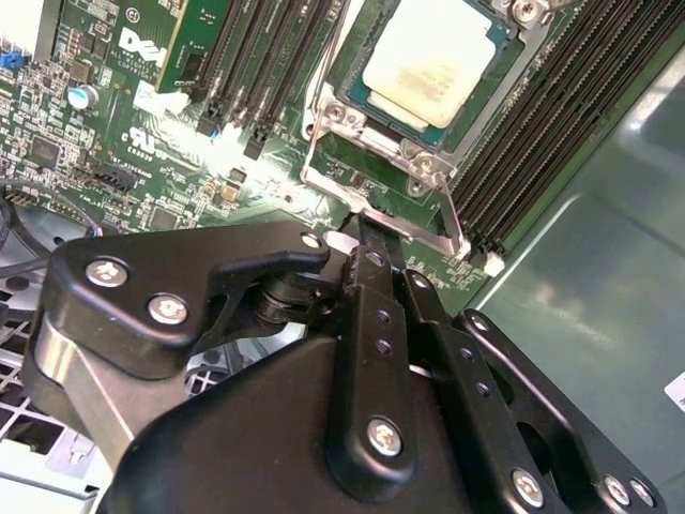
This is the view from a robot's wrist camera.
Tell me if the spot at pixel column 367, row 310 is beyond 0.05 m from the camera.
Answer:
yes
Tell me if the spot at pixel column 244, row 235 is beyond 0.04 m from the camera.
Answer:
yes
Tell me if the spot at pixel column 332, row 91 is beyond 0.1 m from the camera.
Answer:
yes
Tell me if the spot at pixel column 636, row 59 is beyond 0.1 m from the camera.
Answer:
yes
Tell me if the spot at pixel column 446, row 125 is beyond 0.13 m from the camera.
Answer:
yes
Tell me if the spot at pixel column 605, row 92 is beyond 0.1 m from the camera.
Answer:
yes
